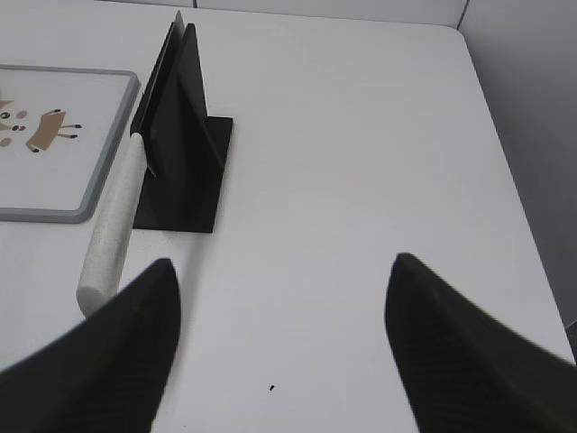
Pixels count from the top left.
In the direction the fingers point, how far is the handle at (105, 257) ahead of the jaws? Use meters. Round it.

roughly 0.13 m

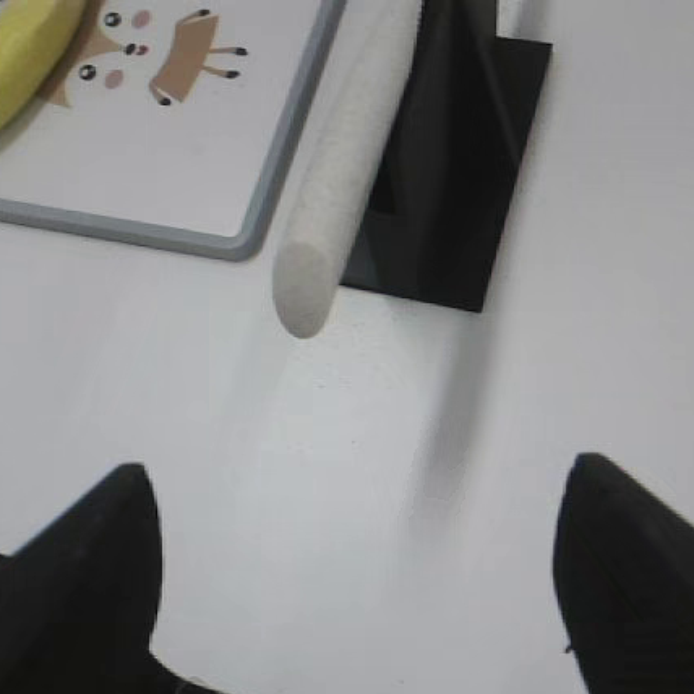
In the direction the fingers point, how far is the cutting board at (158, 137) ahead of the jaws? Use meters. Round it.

roughly 0.33 m

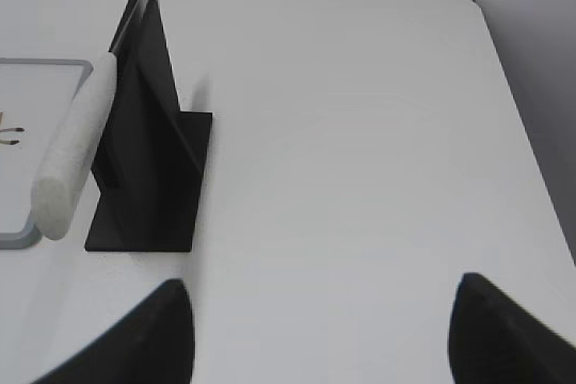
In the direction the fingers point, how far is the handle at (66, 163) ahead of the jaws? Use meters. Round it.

roughly 0.15 m

